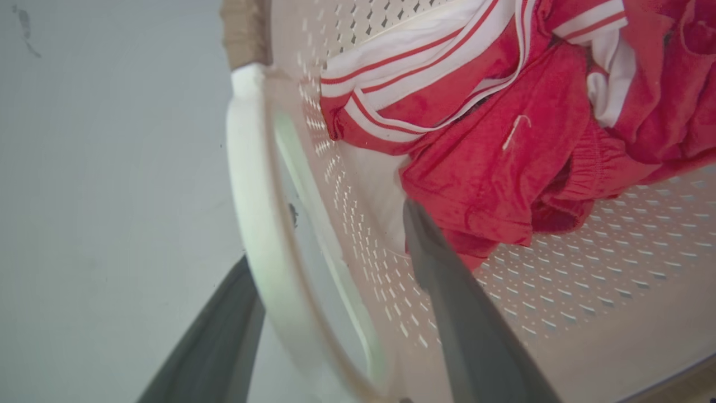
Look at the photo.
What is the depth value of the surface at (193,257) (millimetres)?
around 240 mm
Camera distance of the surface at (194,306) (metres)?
around 0.248 m
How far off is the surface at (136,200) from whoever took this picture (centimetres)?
around 23.0 cm
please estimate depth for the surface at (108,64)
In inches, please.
around 8.2 in
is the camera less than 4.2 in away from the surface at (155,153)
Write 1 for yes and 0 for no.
0
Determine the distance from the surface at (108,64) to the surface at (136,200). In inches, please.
around 4.4 in
